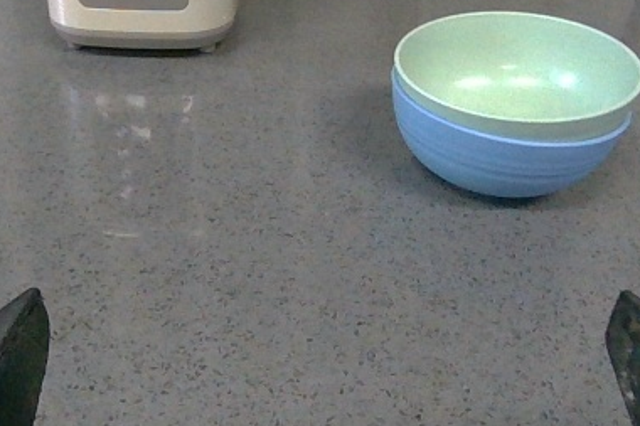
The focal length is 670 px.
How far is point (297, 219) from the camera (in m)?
0.366
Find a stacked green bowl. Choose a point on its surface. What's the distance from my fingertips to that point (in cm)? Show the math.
Where the fingertips would meet: pixel (317, 314), depth: about 10.2 cm
Stacked green bowl: pixel (517, 73), depth: about 44.3 cm
Forward = object depth - fingertip depth = 44.3 - 10.2 = 34.1 cm
Right of the fingertips: about 16.2 cm
Down from the fingertips: about -8.8 cm
Straight-line distance = sqrt(forward^2 + right^2 + down^2) = sqrt(34.1^2 + 16.2^2 + (-8.8)^2) = 38.8 cm
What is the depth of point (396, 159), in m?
0.421
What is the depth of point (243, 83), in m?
0.508
